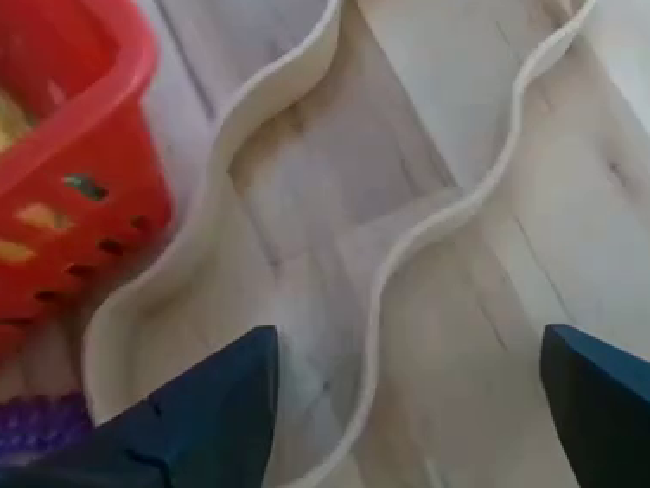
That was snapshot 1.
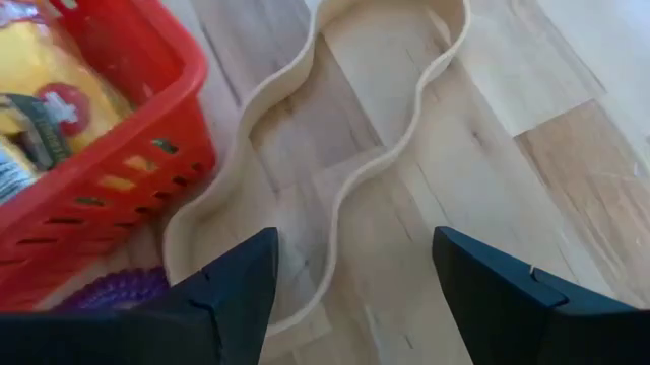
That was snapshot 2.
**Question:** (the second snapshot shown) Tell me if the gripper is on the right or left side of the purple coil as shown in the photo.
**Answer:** right

